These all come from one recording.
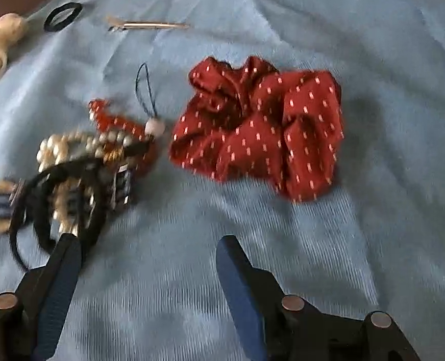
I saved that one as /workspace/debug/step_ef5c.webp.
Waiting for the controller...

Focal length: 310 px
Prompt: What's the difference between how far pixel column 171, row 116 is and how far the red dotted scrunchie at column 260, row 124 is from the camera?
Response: about 4.6 centimetres

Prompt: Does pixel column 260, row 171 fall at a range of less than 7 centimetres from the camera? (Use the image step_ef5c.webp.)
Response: no

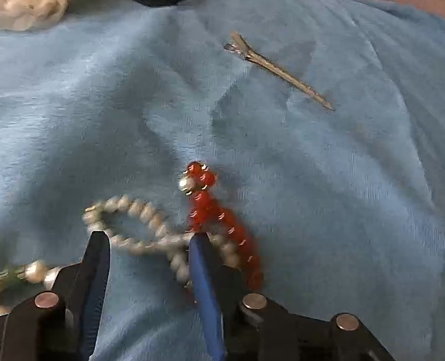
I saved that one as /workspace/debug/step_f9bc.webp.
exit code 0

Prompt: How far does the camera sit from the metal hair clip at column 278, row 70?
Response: about 19.8 centimetres

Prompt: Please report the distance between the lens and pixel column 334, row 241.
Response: about 14.8 centimetres

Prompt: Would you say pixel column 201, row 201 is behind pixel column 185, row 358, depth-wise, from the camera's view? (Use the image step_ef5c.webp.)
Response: yes

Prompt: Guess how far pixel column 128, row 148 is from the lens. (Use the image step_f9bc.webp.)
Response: about 14.8 centimetres

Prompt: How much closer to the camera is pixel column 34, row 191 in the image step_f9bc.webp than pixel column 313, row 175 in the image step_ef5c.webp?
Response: 2.0 centimetres

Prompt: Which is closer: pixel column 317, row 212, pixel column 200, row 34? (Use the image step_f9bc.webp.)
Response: pixel column 317, row 212

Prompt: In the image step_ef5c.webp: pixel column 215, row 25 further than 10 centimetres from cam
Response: yes

